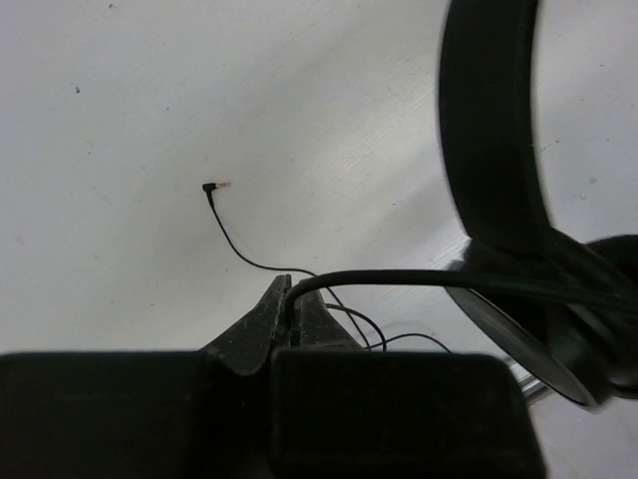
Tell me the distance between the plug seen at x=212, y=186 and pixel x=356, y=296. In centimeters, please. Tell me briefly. Approximately 18.3 centimetres.
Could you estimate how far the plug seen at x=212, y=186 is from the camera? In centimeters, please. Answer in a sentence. I'd estimate 39.7 centimetres.
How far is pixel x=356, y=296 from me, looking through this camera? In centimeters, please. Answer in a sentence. It's about 39.5 centimetres away.
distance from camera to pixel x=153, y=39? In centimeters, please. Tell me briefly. Somewhere near 39.3 centimetres.
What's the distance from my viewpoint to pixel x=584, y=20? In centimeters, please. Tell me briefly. Roughly 34.0 centimetres from the viewpoint.
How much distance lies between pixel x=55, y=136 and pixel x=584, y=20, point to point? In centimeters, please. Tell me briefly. Somewhere around 52.9 centimetres.
